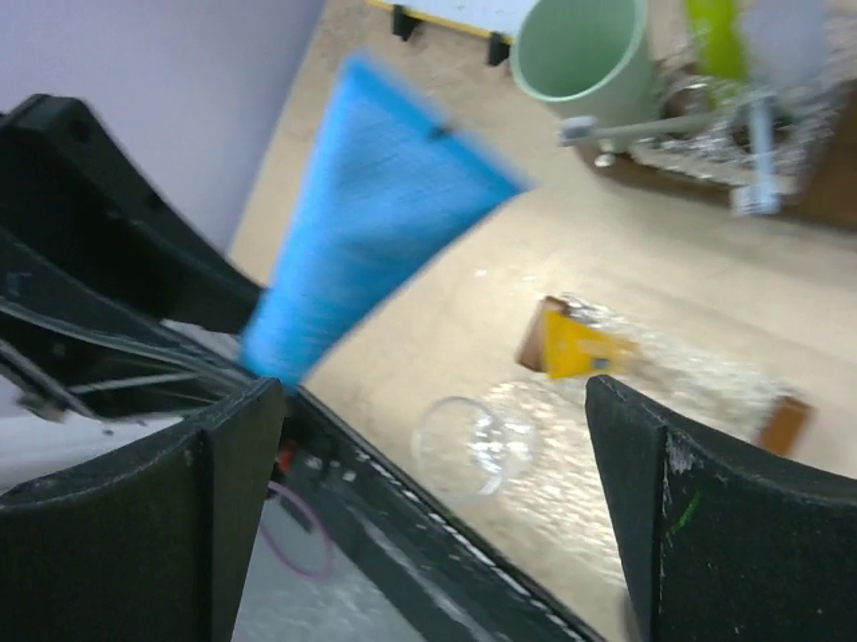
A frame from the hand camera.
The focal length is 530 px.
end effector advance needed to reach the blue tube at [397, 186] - 1.6 cm
